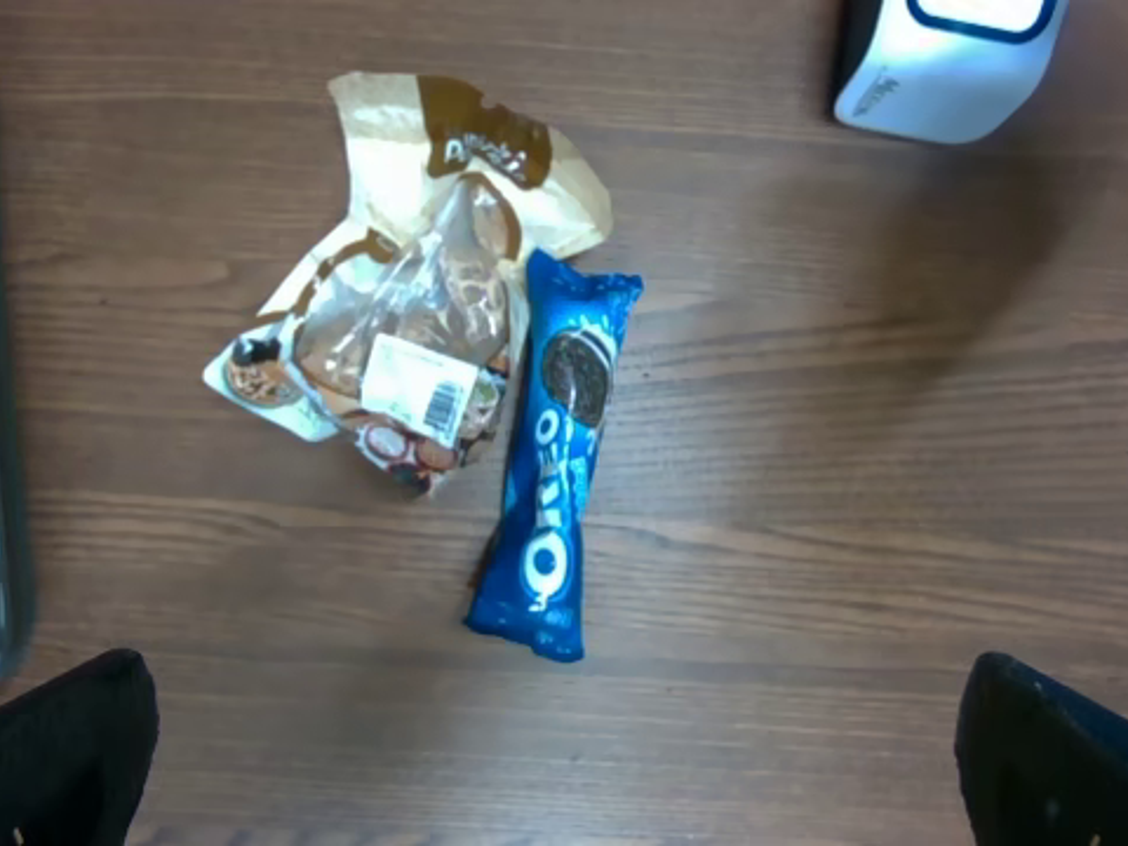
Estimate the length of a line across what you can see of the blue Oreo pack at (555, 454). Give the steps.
Physical size ≈ 18.2 cm
Opposite edges: (523, 643), (587, 275)
Apparent size = sqrt((587 - 523)^2 + (643 - 275)^2) = 374 px
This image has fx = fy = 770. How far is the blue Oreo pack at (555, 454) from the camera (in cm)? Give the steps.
Depth = focal length * physical size / apparent size = 770 * 18.2 / 374 = 37.5 cm
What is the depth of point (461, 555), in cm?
39.6
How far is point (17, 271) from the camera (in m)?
0.391
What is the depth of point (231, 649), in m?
0.385
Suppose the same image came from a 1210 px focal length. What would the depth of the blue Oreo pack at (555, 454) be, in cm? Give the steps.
Depth = focal length * physical size / apparent size = 1210 * 18.2 / 374 = 58.9 cm
